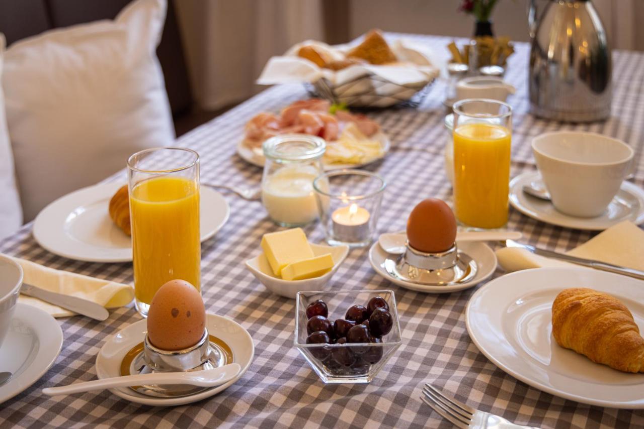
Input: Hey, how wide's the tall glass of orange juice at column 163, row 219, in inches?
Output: 2.3 inches
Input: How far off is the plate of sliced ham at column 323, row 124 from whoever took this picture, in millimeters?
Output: 1228 millimeters
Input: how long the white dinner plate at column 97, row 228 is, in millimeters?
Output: 197 millimeters
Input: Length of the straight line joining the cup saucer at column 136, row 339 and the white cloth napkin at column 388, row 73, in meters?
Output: 0.666 meters
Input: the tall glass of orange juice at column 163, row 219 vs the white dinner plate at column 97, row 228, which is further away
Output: The white dinner plate
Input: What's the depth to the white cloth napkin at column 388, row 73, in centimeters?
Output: 135.3 centimeters
